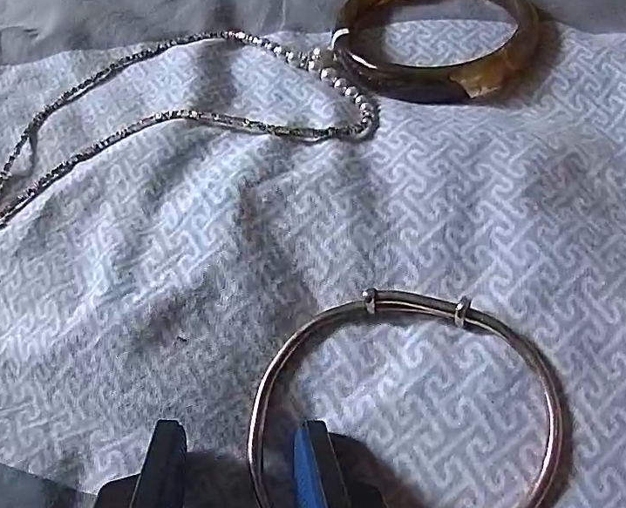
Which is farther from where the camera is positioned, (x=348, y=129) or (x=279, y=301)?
(x=348, y=129)

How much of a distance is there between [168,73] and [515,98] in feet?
0.420

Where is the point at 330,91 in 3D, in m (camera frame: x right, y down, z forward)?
(0.007, -0.054, 0.174)

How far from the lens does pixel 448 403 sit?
0.109 m

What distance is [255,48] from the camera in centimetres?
19.8

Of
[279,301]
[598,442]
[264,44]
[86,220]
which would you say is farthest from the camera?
[264,44]

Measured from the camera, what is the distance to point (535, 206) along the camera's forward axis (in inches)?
5.24

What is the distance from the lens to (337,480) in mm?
89

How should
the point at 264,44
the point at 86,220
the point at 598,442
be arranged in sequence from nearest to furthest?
the point at 598,442
the point at 86,220
the point at 264,44

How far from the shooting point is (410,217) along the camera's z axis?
0.452 feet

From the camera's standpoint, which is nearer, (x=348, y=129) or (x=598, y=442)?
(x=598, y=442)

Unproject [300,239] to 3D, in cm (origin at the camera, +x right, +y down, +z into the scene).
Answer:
(-0.3, -0.4, 14.0)

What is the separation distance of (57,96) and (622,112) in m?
0.215

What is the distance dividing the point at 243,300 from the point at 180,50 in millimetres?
127

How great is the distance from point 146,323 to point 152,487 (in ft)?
0.179

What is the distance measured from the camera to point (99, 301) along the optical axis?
13.9 centimetres

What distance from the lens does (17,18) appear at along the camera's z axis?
10.34 inches

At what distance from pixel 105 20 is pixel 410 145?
175 mm

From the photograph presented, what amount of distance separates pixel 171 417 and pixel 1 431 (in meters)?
0.051

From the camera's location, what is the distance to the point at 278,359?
0.397 feet

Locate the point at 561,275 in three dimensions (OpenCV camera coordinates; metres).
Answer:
(0.061, 0.004, 0.121)

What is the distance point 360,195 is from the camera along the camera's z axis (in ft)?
0.473

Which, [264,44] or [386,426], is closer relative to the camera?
[386,426]
